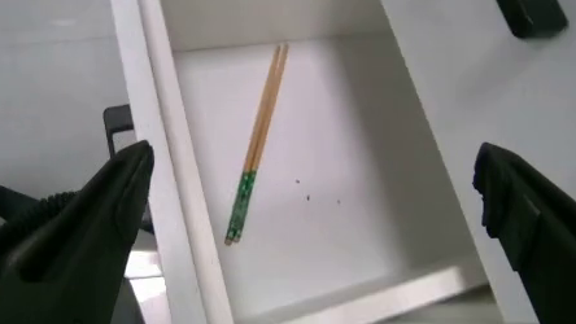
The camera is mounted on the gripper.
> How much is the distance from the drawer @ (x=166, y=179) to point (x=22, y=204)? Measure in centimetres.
37.5 centimetres
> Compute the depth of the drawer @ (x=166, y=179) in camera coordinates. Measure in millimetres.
244 millimetres
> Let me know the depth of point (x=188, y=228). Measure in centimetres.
26.6 centimetres
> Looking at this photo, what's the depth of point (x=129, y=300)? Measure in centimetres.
49.5 centimetres
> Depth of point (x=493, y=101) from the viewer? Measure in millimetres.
231 millimetres
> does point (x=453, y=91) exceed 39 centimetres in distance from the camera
No
